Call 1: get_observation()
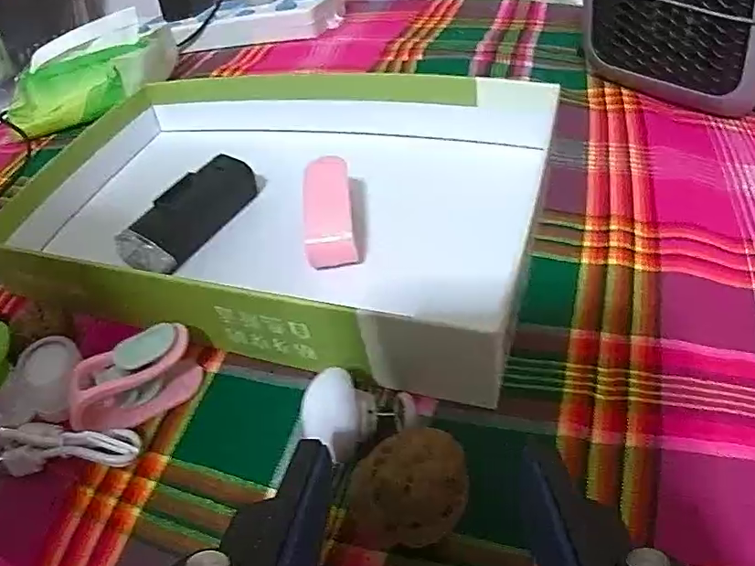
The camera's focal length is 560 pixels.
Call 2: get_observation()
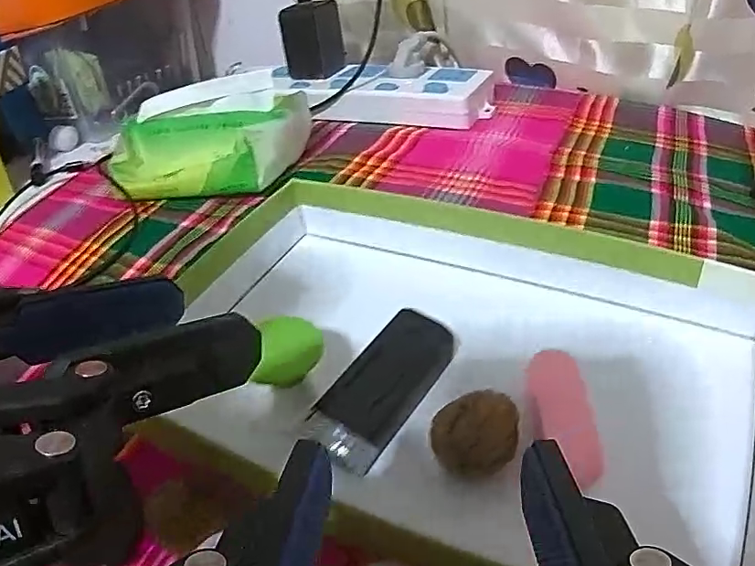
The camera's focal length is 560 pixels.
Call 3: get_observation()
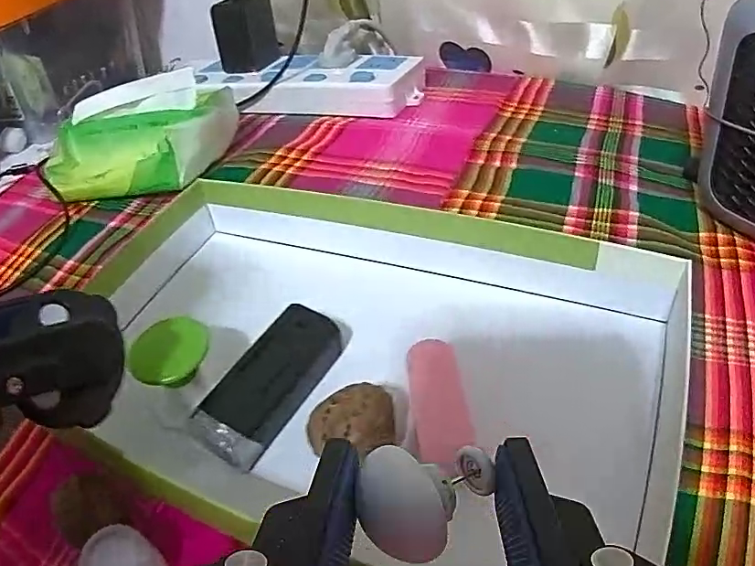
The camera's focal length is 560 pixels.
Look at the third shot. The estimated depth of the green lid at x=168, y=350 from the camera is 0.19 m.
